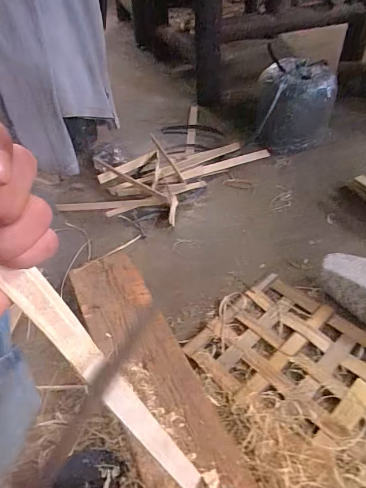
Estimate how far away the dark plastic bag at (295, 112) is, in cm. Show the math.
Edges: (293, 57), (293, 152)
Real size ≈ 24.8 cm
Apparent size = 152 - 57 = 95 px
Focal length ≈ 350 px
Depth = focal length * real size / apparent size = 350 * 24.8 / 95 = 91.4 cm
